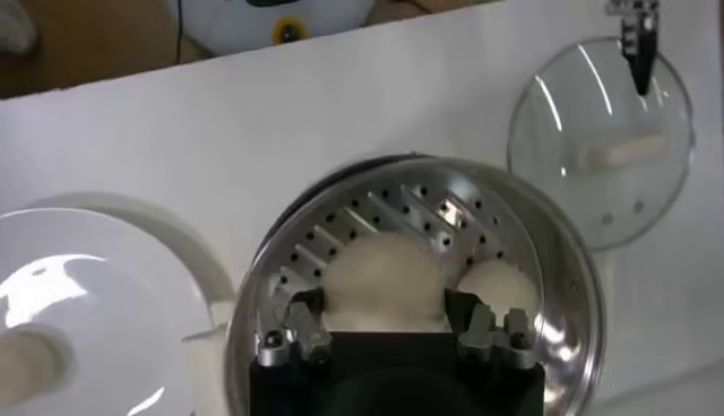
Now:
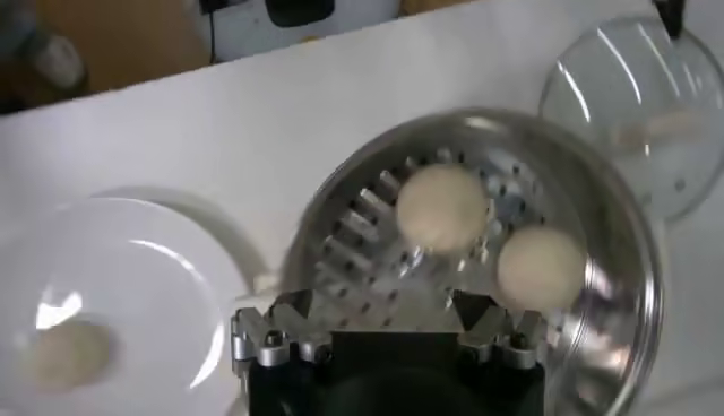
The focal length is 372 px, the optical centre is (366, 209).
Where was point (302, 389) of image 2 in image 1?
on the gripper
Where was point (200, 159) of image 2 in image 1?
[161, 167]
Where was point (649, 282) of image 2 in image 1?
[599, 323]
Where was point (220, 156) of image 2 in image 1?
[182, 164]
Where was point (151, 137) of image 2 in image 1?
[106, 141]
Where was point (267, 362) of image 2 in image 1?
on the gripper
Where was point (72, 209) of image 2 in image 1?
[19, 218]
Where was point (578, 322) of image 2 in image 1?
hidden
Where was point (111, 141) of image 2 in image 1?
[62, 145]
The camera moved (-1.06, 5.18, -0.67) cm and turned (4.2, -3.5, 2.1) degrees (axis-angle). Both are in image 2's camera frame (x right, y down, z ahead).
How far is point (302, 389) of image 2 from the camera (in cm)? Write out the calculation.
In image 1: it moves with the camera, so can't triangulate
Depth ≈ 13.0 cm
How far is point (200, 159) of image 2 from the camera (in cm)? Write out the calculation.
In image 1: (161, 167)
Lens distortion: small
Without the rotation = (161, 167) rotated by (-4.2, 3.5, -2.1) degrees = (190, 202)
Disparity in y = 202 − 159 = 43 px
Pixels from centre = 202 − 209 = -7 px
Depth = (focal length × move down − pixels from centre × move ahead) / disparity = (372 × 5.18 − (-7) × (-0.67)) / 43 = (1926.96 − 4.69) / 43 = 1922.27 / 43 = 44.7 cm
